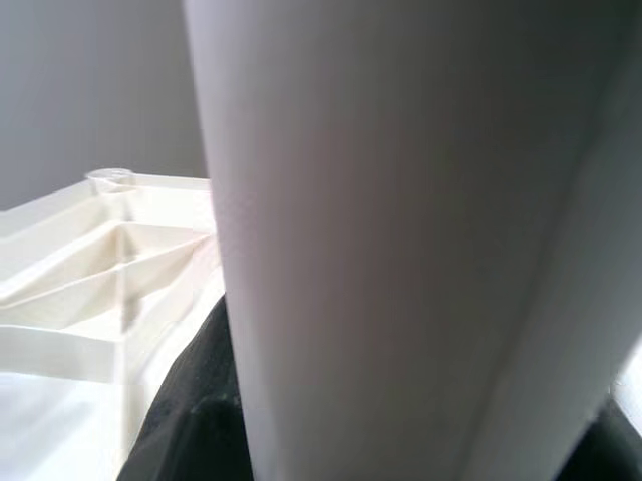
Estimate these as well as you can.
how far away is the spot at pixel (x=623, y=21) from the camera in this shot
38 mm
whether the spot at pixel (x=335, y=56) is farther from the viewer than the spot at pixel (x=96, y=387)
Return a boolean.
false
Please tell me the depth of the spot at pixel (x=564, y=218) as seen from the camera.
47 mm
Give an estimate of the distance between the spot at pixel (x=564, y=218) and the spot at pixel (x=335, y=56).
32 mm
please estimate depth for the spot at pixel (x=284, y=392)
63 mm
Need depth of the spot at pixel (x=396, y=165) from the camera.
46 mm
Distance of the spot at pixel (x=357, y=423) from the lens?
63 mm
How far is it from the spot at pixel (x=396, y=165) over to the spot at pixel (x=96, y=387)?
224 mm
